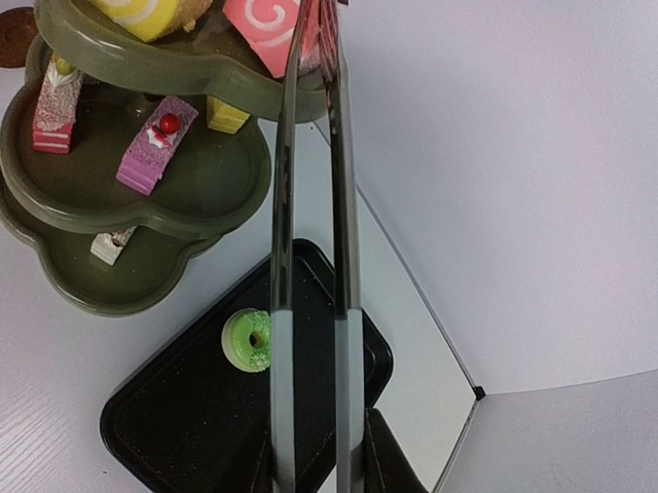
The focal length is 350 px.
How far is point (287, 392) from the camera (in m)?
0.075
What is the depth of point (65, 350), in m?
0.258
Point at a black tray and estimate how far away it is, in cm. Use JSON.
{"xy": [175, 421], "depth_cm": 30.4}
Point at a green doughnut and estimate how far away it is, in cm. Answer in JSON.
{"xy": [247, 341], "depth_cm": 35.2}
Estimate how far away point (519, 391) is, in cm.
62.6
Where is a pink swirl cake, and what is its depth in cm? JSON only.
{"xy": [259, 23], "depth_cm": 14.2}
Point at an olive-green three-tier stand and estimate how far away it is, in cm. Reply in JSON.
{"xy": [154, 72], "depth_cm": 11.5}
